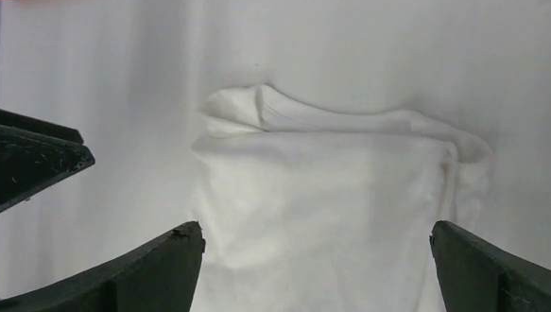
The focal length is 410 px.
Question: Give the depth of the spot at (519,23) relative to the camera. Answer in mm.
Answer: 245 mm

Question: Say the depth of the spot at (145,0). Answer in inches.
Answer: 18.3 in

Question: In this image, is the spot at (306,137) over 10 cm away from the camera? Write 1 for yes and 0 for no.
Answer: 1

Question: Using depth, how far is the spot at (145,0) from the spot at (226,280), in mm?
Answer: 309 mm

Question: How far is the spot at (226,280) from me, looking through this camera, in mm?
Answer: 385 mm

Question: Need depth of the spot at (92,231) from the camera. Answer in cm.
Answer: 52.1 cm

